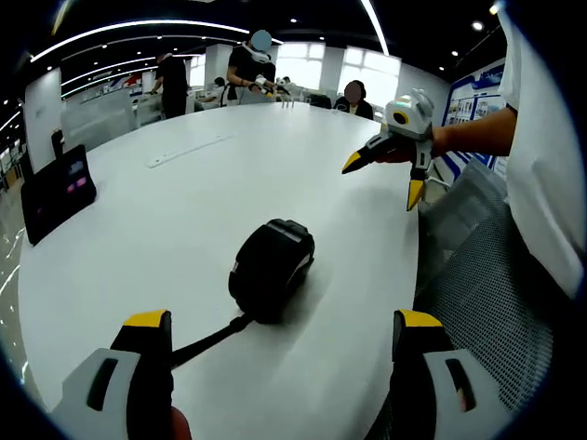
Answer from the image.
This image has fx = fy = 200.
which is nearer, the surface at column 354, row 272 or the surface at column 327, row 60 Answer: surface at column 354, row 272
What distance is there between the tape measure at column 271, row 267 and the surface at column 265, row 175 in centimetres? Just the number. Answer: 29.4
Which of these is closer to the viewer: the tape measure at column 271, row 267 or the surface at column 303, row 67? Answer: tape measure at column 271, row 267
So is the surface at column 172, row 223 further from the camera than 50 cm, would you say? Answer: no
Does the camera see the surface at column 265, row 175 from a shorter distance than the surface at column 233, row 269? Answer: no
